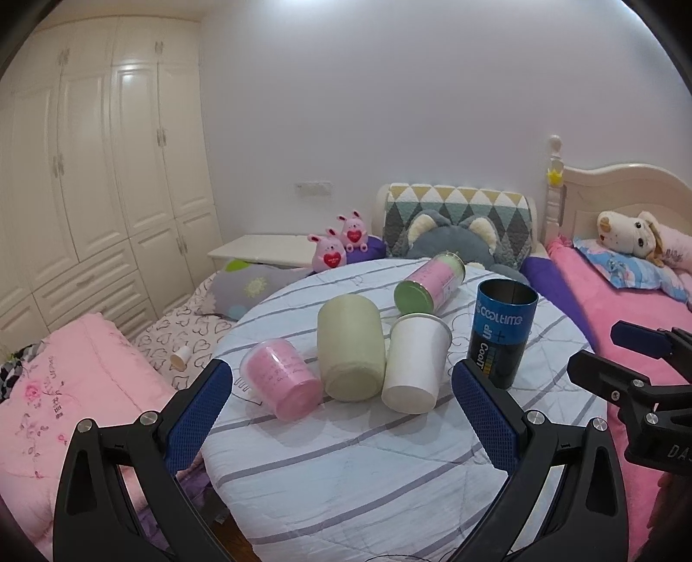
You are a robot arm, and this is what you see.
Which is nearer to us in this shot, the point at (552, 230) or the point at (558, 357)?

the point at (558, 357)

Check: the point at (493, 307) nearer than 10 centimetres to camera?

no

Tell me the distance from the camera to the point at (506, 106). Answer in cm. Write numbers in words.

eighty-two centimetres

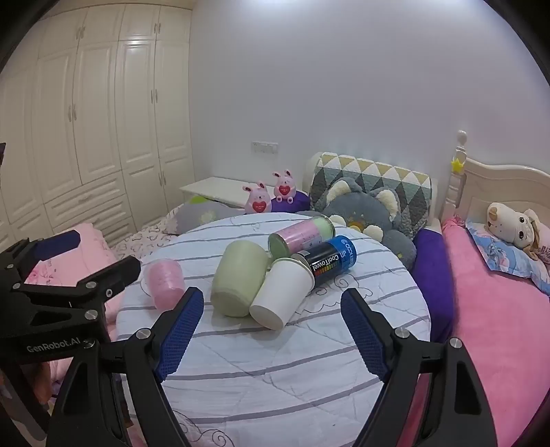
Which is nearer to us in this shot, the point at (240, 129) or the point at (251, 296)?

the point at (251, 296)

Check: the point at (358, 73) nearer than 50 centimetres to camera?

no

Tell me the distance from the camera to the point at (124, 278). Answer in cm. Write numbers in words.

eleven centimetres

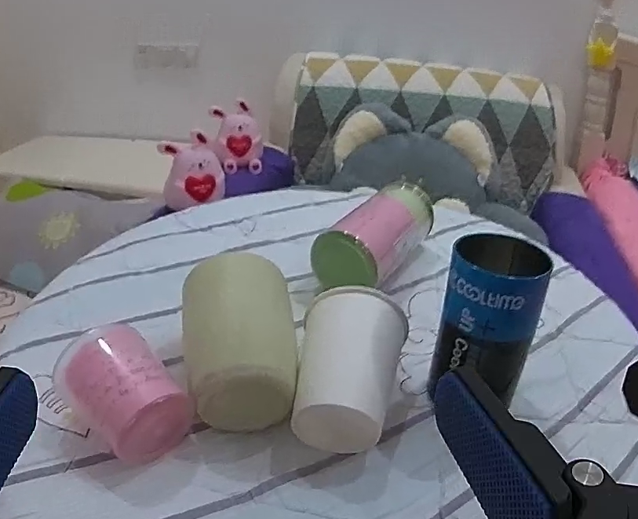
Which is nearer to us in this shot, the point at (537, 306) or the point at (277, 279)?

the point at (537, 306)

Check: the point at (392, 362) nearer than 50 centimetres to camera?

yes

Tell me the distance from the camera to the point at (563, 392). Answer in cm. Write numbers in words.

thirty-two centimetres

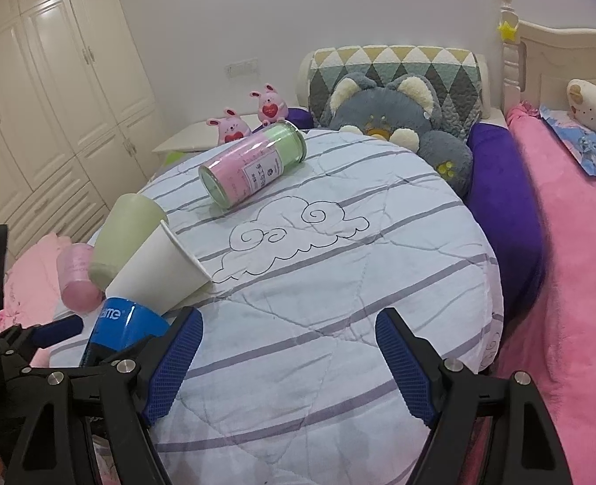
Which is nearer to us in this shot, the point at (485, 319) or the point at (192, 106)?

the point at (485, 319)

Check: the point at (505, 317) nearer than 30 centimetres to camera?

no

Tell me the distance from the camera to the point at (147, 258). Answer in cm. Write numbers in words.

twenty-one centimetres

